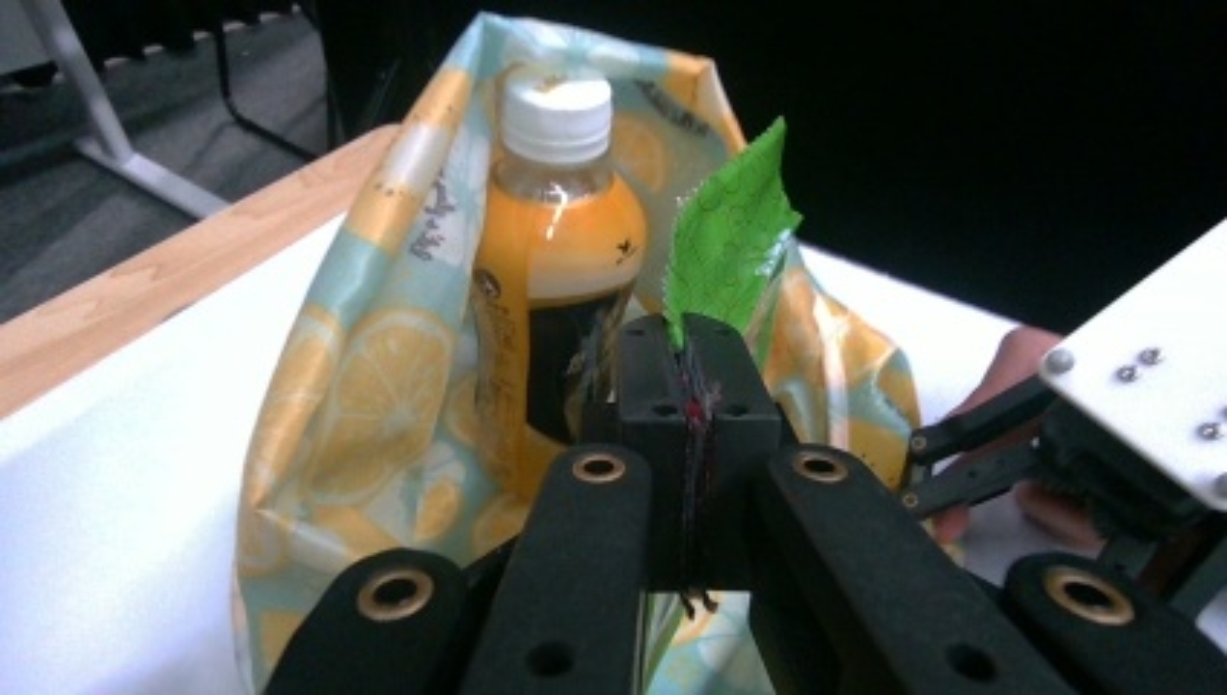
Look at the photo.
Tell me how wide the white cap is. 2.9 centimetres
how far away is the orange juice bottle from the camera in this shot 18.0 centimetres
